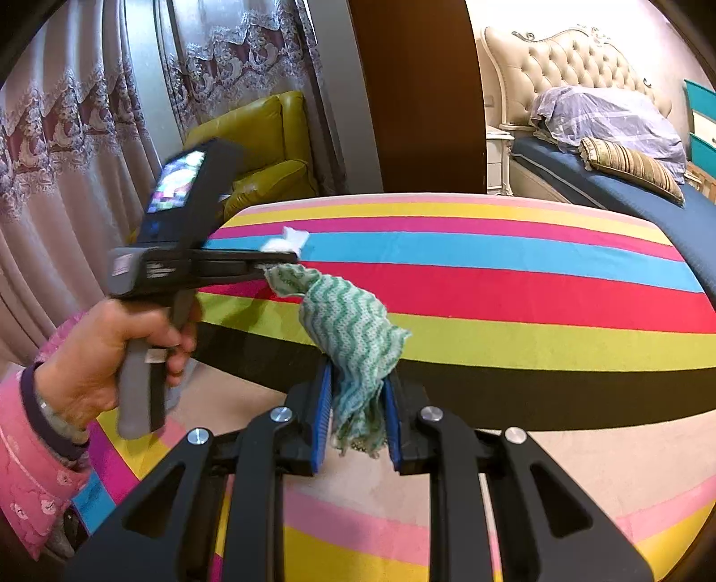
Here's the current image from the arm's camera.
What distance separates the wad near (287, 242) from the camera, in m? Digits only.
Answer:
0.307
The wad near (287, 242) to the green-and-white zigzag cloth near (349, 323), how far, in m? Digits only.
Answer:
0.224
How far into the scene is the green-and-white zigzag cloth near (349, 323), counting from the camera, in m? Digits only.
Answer:
0.109
Which is the more faraway one, point (155, 447) or point (302, 86)?
Answer:
point (302, 86)
Please report the distance between the lens and point (468, 270). I need it in m. Digits only.
Answer:
0.245
Please report the distance between the lens and point (298, 220). I need it in m. Digits only.
Answer:
0.404
Tell me if point (534, 270) is nearer to the camera than 0.12 meters. Return a boolean.
Answer:
False
